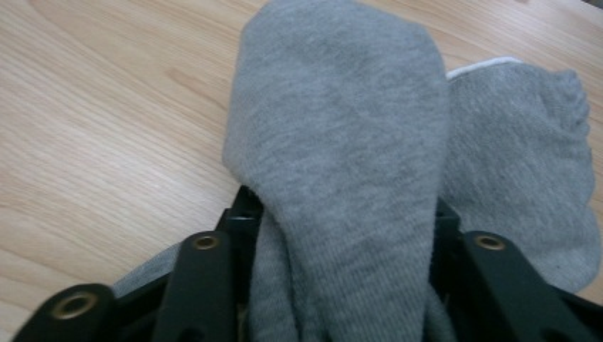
The spot at (539, 50): less than 0.13 meters from camera? Write 1 for yes and 0 for no.
0
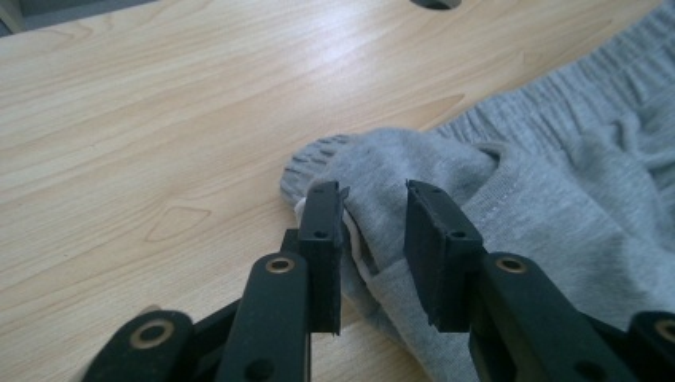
The spot at (476, 102): less than 0.52 meters from camera? Write 1 for yes and 0 for no.
1
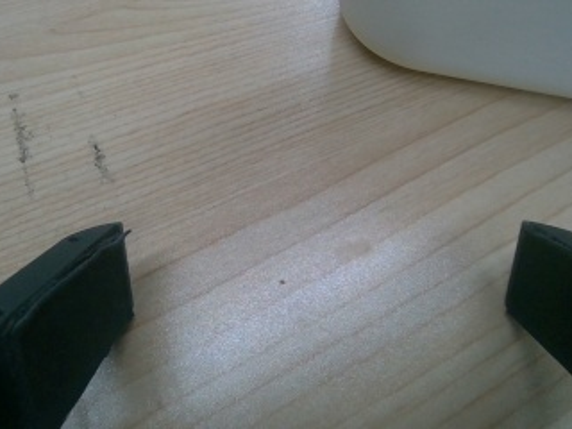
The spot at (83, 81): less than 0.22 meters from camera? Write 1 for yes and 0 for no.
1
